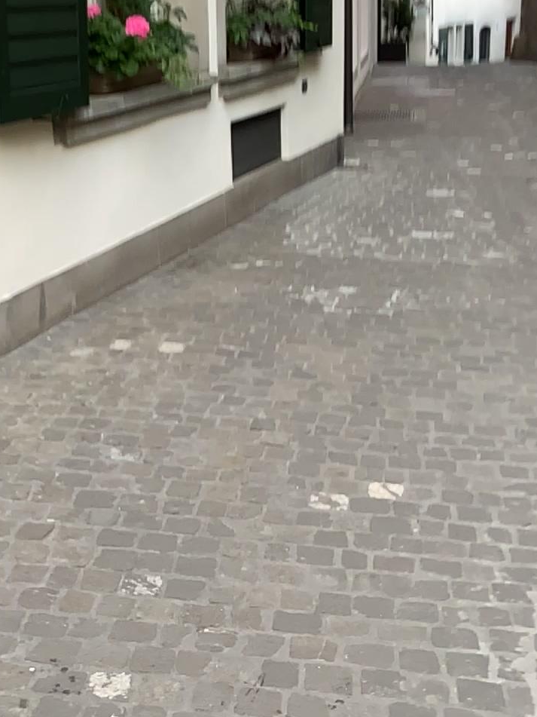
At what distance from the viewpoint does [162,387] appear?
13.8 ft

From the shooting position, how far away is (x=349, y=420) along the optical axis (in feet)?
13.1

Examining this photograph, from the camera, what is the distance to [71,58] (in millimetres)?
4813

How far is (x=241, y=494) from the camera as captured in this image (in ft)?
11.2

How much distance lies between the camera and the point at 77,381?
13.9 ft

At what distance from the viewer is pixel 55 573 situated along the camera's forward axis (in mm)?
2933

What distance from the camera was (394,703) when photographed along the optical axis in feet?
8.16

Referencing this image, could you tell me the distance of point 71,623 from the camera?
2715 mm

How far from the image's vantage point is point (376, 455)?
3.73m
